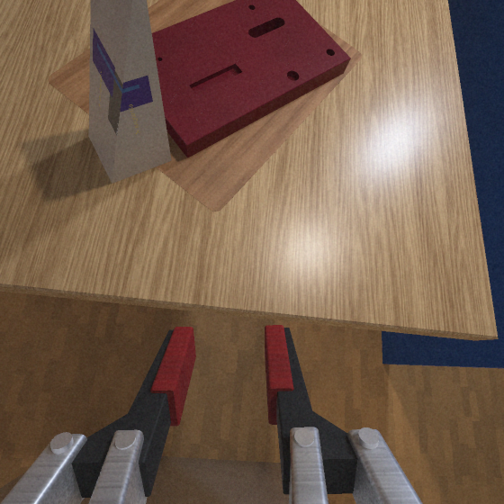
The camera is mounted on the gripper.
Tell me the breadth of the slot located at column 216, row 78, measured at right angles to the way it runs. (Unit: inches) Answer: 0.5
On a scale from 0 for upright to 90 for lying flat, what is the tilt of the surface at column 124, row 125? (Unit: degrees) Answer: 0
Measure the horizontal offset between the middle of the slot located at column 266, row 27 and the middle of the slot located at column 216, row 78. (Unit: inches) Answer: 3.4
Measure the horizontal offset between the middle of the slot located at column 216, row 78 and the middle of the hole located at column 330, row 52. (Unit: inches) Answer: 4.9
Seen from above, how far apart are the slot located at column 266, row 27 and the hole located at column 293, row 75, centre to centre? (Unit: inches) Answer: 2.5
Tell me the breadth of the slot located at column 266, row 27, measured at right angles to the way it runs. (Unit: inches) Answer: 0.5
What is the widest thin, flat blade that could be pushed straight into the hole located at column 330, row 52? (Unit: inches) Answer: 0.4
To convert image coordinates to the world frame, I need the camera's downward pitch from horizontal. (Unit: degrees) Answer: 70
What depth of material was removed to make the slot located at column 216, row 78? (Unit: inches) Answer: 0.2
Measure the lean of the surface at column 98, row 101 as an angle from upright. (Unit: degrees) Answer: 19
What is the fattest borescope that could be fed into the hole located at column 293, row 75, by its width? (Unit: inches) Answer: 0.5
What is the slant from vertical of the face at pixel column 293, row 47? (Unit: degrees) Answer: 90
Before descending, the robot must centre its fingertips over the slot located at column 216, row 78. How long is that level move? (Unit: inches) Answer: 9.4
